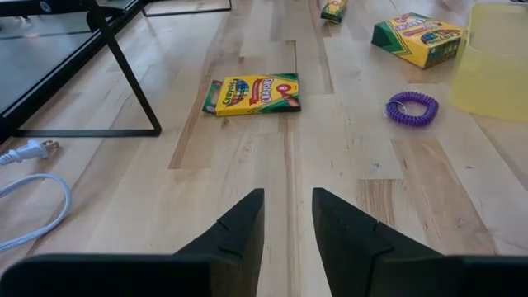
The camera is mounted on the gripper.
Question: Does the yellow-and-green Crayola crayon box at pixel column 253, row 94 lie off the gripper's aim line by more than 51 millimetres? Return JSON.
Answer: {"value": false}

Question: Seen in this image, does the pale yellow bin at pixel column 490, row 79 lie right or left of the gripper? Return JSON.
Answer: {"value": "right"}

